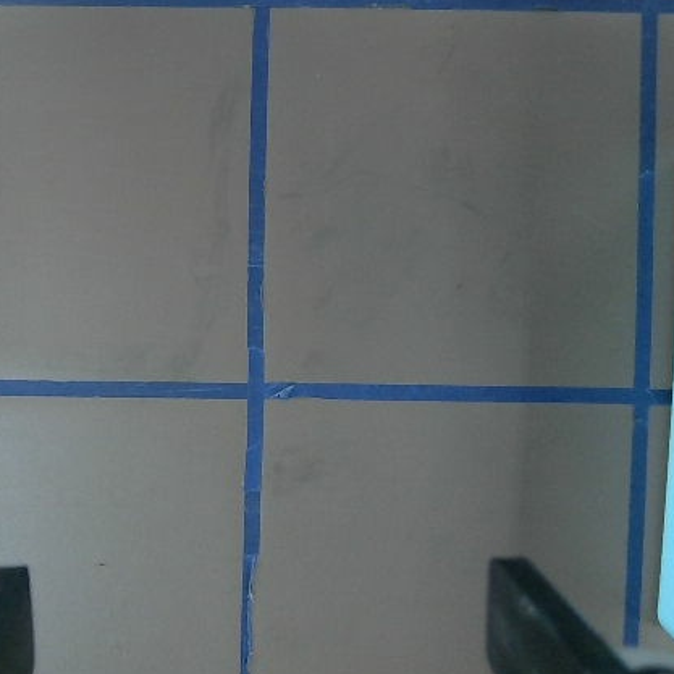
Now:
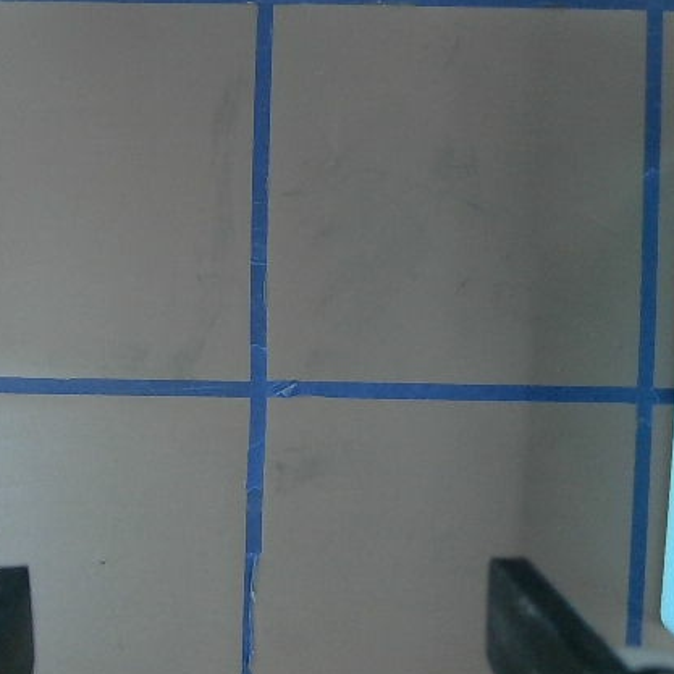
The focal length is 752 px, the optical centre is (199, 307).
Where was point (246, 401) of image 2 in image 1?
[243, 403]
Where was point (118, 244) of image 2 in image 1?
[116, 247]
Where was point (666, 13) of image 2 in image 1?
[661, 16]
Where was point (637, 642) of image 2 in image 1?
[635, 642]
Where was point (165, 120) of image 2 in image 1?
[162, 123]
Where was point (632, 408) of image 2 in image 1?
[629, 409]
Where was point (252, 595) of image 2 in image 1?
[251, 596]
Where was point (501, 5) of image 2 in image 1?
[497, 8]
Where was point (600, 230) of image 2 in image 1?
[596, 231]
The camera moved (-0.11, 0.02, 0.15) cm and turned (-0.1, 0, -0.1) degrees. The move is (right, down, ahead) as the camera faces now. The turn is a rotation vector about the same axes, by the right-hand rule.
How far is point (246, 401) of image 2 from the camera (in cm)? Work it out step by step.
In image 1: (243, 403)
Lens distortion: small
Corrected for the turn = (243, 403) rotated by (0.1, 0, 0.1) degrees = (243, 402)
Shift in x = 243 - 246 = -3 px, too small to triangulate
Depth by eye ≈ 46.2 cm
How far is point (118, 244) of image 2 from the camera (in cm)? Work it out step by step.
In image 1: (116, 247)
Lens distortion: small
Corrected for the turn = (116, 247) rotated by (0.1, 0, 0.1) degrees = (116, 246)
Shift in x = 116 - 118 = -2 px, too small to triangulate
Depth by eye ≈ 45.9 cm
